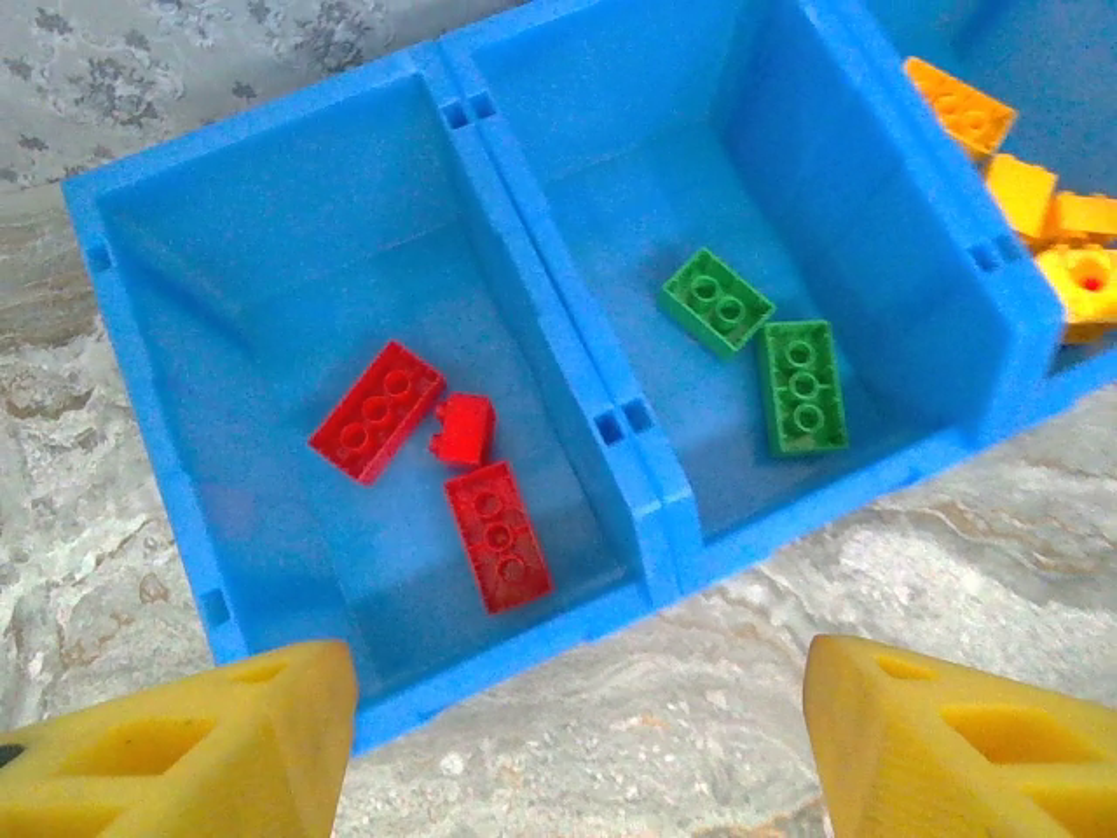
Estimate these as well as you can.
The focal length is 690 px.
If I put my fingers on the left side of the red lego at x=390, y=400, from the camera's view, are they between the red lego at x=390, y=400 and the green brick at x=719, y=309?
No.
If a tool sweeps the red lego at x=390, y=400 rightward in the camera image, does the red lego at x=390, y=400 get closer to the green brick at x=719, y=309?
Yes.
